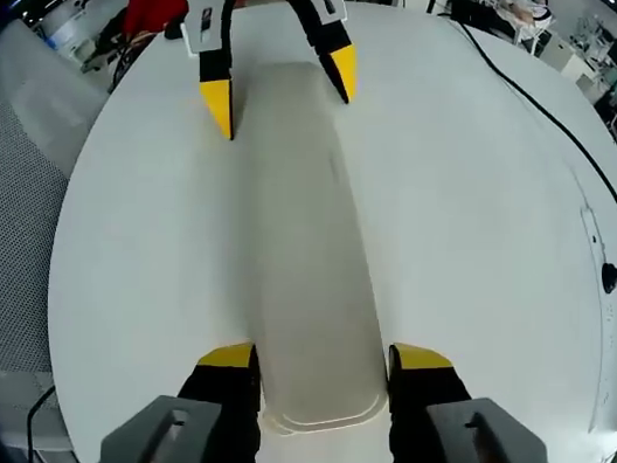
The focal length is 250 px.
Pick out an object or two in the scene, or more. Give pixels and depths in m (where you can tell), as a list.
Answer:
- case (306, 233): 0.111 m
- cable (560, 125)

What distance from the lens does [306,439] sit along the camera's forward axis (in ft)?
0.33

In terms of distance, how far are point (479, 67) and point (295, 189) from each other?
0.35 m

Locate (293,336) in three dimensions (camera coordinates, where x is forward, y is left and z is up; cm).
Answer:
(9.5, 0.6, -4.3)

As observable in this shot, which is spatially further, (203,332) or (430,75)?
(430,75)

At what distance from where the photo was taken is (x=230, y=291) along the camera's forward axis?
133 millimetres

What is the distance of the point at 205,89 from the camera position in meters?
0.14

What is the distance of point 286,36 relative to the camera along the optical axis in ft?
0.79

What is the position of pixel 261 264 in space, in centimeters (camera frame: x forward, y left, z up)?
(10.8, 2.1, -1.5)

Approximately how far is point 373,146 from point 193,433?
0.18 meters

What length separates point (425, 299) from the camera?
0.420 ft

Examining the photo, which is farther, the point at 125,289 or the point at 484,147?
the point at 484,147

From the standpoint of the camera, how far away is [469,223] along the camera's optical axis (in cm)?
14.4

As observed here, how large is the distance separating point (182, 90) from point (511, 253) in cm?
33.4

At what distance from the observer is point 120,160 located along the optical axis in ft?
0.57

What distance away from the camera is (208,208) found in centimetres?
15.2

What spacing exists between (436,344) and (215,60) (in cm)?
22.3

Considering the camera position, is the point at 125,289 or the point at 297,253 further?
the point at 125,289
